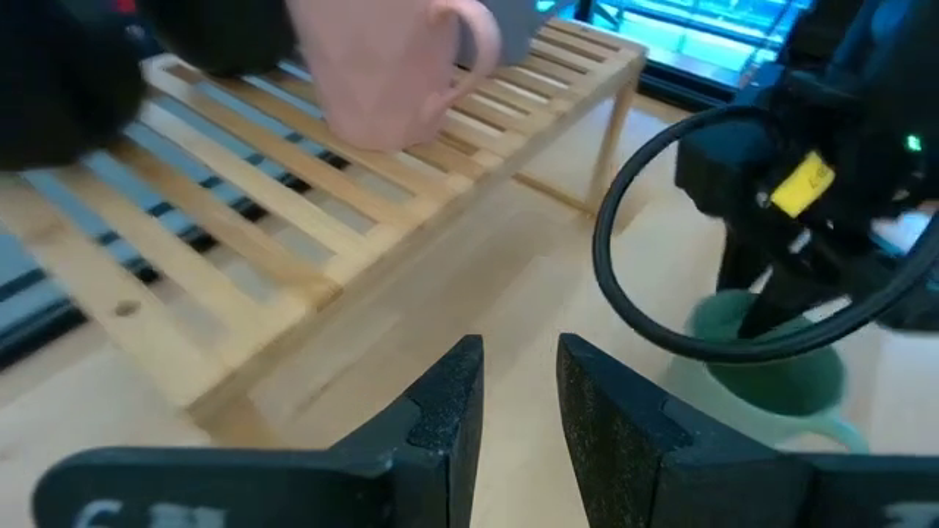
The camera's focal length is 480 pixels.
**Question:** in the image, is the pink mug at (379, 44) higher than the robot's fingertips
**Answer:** yes

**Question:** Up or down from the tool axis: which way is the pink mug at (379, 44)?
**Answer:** up

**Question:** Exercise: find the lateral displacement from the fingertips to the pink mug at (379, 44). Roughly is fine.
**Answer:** left 0.05 meters

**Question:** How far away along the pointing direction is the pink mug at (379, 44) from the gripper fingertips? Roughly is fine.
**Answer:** 0.15 meters

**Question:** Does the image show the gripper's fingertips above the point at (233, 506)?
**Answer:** yes

